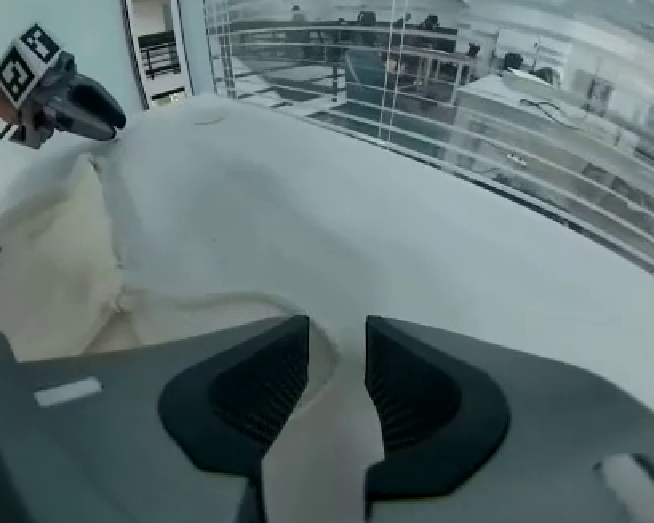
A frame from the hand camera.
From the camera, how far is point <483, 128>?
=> About 0.180 m.
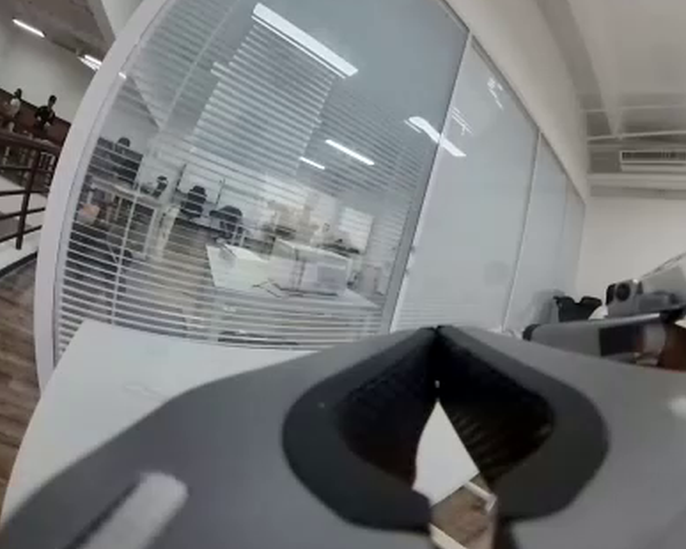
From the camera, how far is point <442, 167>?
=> About 1.030 m.
